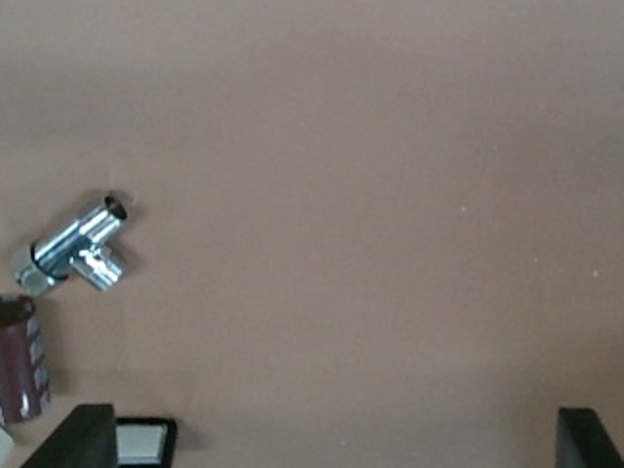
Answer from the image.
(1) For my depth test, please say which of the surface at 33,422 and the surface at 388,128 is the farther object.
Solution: The surface at 33,422.
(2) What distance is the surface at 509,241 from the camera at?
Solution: The surface at 509,241 sits about 38.2 centimeters away.
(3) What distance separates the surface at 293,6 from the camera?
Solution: Approximately 32.4 centimeters.
